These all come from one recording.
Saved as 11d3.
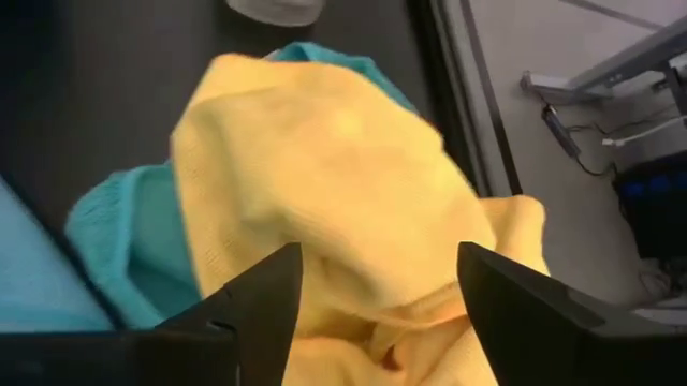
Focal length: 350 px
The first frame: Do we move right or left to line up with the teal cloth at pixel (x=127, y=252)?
left
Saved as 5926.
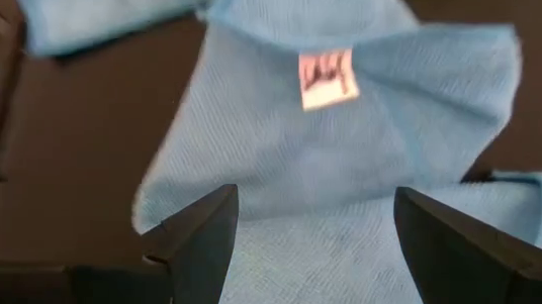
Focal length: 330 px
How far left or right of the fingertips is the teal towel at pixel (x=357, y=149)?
2.3 cm right
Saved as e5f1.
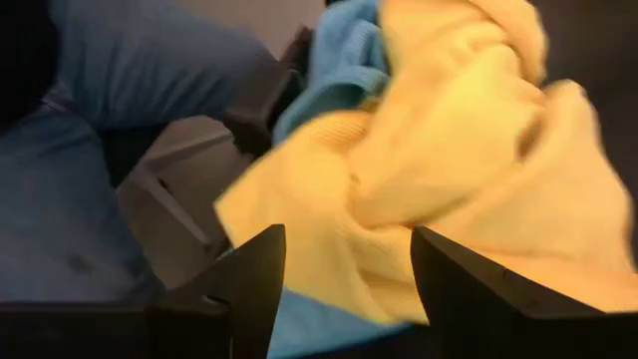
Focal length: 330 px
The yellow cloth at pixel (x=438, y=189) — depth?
13.3 cm
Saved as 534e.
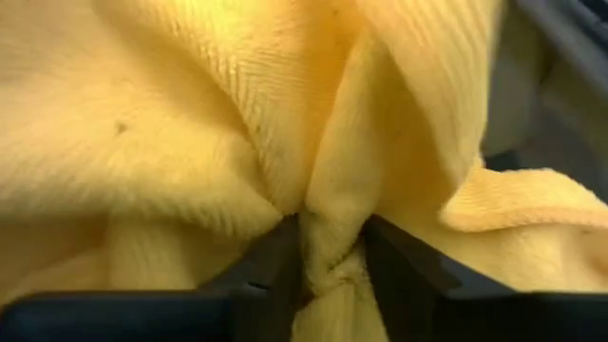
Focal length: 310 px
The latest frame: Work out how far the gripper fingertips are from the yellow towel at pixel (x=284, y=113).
4.2 cm
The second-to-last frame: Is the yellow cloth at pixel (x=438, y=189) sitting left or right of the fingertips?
right
